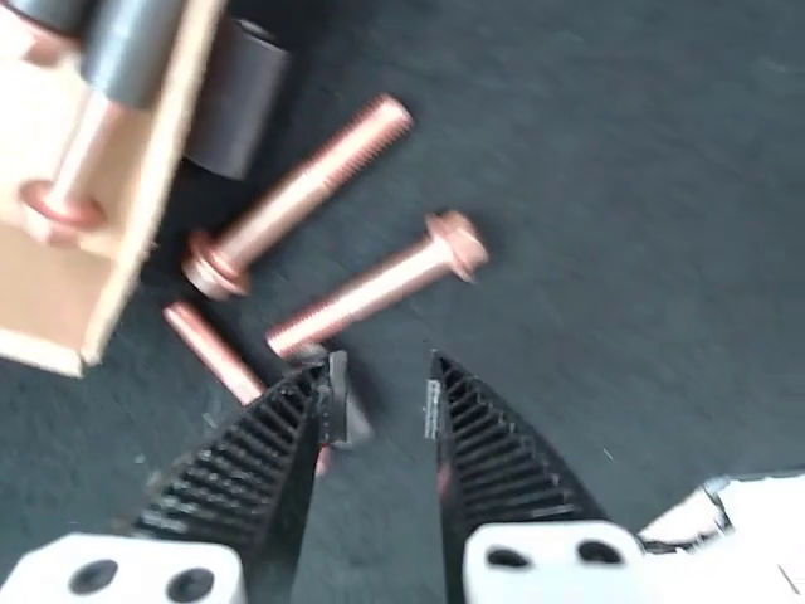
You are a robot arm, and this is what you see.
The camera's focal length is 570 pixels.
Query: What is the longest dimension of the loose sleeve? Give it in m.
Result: 0.037 m
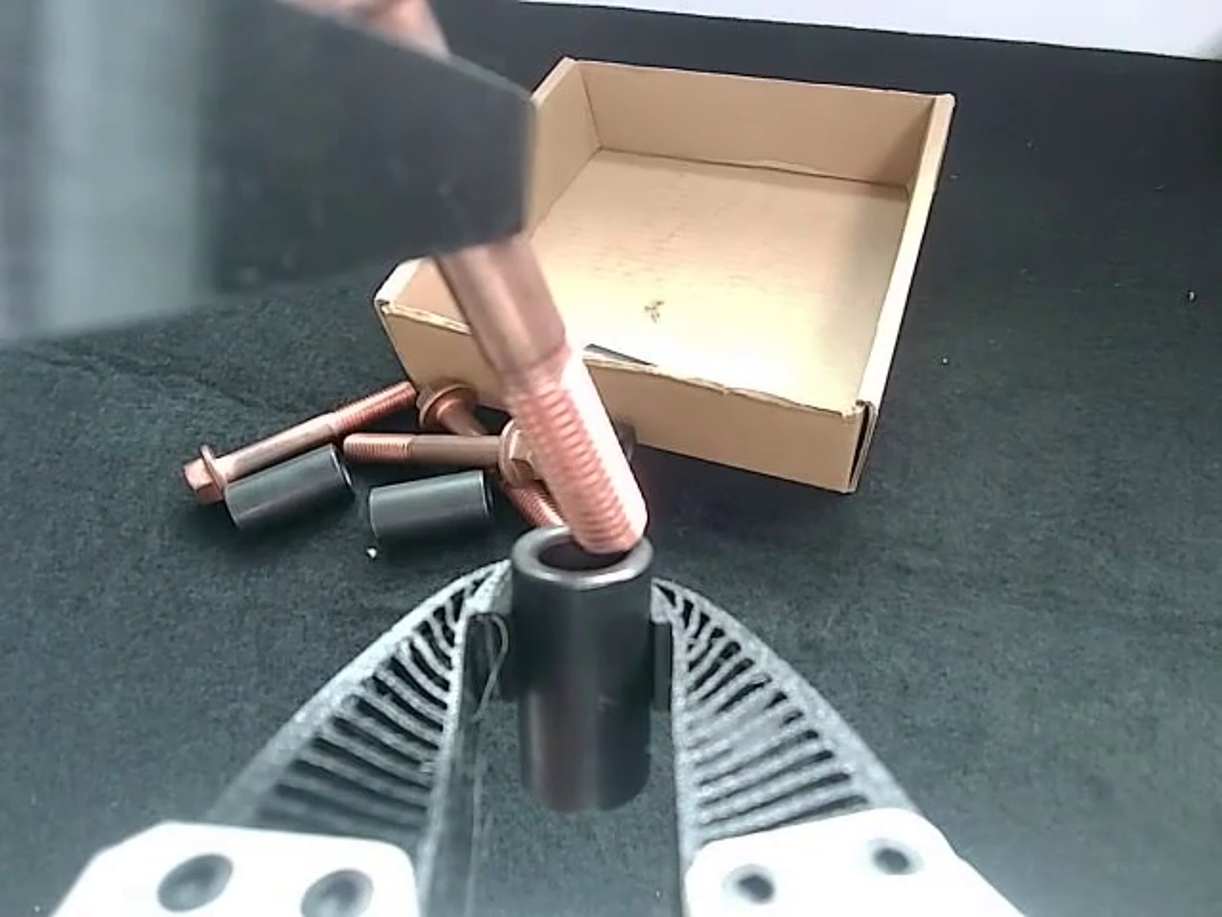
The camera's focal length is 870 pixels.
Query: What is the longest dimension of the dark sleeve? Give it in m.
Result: 0.038 m
